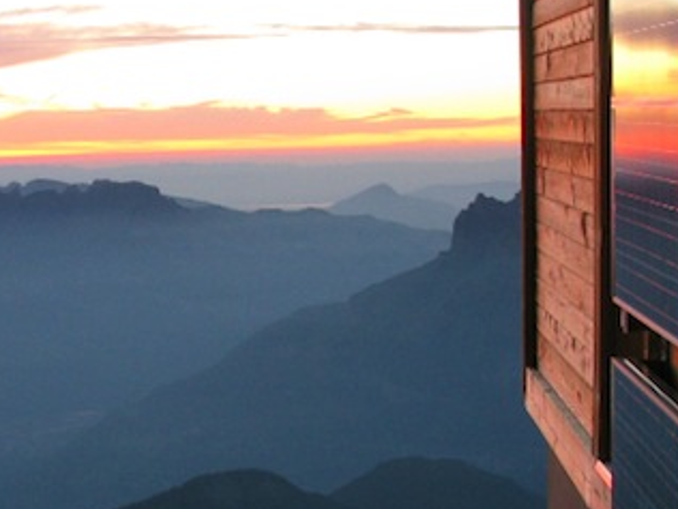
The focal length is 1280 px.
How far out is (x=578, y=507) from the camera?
1008cm

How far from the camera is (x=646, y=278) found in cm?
566

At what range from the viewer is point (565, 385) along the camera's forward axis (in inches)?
398

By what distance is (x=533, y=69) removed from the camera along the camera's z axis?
434 inches

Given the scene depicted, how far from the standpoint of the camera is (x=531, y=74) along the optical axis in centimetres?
1111

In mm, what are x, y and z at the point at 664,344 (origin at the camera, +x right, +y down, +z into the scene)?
(1529, 422, 6373)

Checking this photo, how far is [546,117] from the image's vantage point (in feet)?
34.5

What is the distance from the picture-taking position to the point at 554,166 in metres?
10.2

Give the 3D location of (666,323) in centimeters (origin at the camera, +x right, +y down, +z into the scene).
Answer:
(127, 26, 526)

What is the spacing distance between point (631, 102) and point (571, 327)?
4047 mm

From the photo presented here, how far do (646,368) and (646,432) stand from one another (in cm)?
74

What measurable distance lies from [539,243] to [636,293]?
5624 millimetres

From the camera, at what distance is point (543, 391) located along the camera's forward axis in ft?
36.5

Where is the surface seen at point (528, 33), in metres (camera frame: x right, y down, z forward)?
(1.59, -1.88, 11.07)

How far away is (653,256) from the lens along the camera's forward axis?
18.1 feet

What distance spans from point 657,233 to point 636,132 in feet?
1.80
